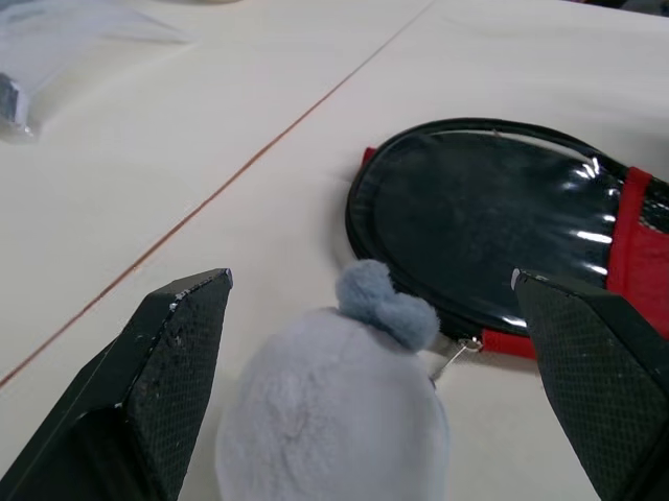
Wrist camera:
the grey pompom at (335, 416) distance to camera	4.1 inches
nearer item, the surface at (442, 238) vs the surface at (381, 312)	The surface at (381, 312)
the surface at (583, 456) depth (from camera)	2.9 inches
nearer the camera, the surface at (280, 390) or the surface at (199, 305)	The surface at (199, 305)
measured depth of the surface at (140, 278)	8.5 inches
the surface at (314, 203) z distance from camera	10.1 inches
